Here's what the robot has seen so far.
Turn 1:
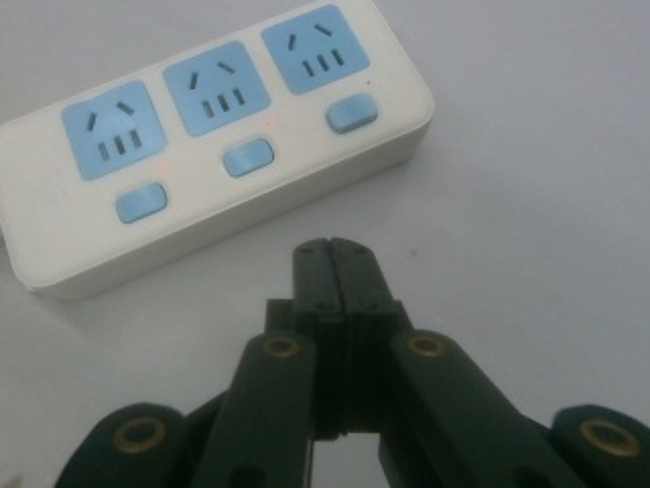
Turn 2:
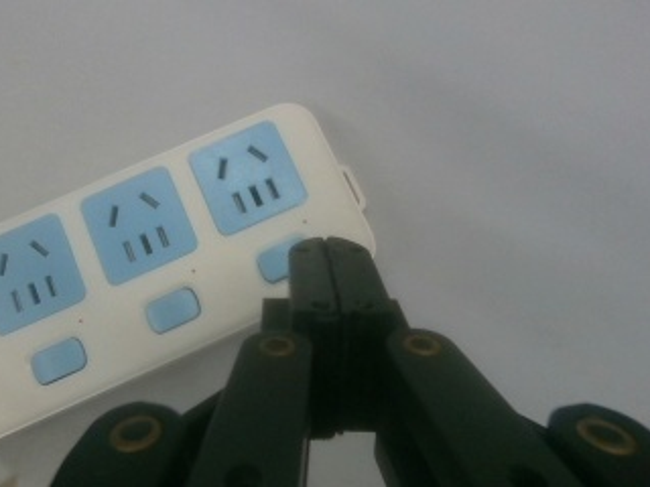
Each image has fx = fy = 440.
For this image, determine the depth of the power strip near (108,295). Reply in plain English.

The distance from the camera to the power strip near (108,295) is 14.6 cm.

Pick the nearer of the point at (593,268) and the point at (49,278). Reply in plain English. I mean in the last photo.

Measured from the camera, the closer of the point at (593,268) and the point at (49,278) is the point at (49,278).

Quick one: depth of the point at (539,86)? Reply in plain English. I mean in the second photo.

In camera coordinates, the point at (539,86) has a depth of 20.5 cm.

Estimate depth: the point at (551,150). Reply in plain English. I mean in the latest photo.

Seen from the camera, the point at (551,150) lies at a depth of 20.0 cm.

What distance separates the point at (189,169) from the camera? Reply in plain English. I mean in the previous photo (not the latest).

The point at (189,169) has a depth from the camera of 15.8 cm.

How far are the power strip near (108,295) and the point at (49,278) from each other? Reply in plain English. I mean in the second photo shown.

The direct distance between the power strip near (108,295) and the point at (49,278) works out to 2.2 cm.

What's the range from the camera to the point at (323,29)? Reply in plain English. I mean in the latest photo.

Relative to the camera, the point at (323,29) sits at a depth of 20.1 cm.

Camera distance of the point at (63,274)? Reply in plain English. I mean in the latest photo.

The point at (63,274) lies at roughly 14.6 cm from the camera.

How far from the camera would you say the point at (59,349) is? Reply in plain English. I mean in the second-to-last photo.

The point at (59,349) has a depth from the camera of 16.7 cm.

